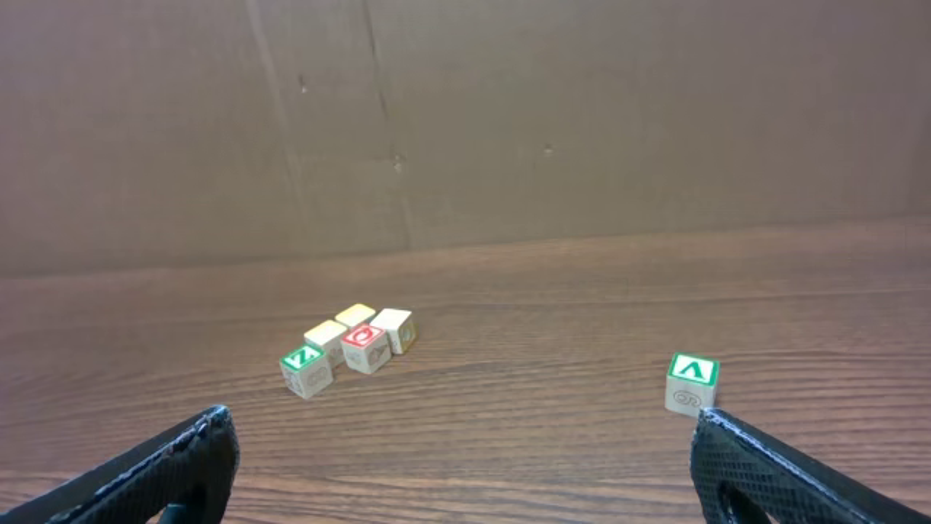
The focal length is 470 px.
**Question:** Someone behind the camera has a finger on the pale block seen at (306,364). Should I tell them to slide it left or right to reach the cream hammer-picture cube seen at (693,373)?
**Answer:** right

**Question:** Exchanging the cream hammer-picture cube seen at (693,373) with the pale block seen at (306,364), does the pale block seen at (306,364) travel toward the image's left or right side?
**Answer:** right

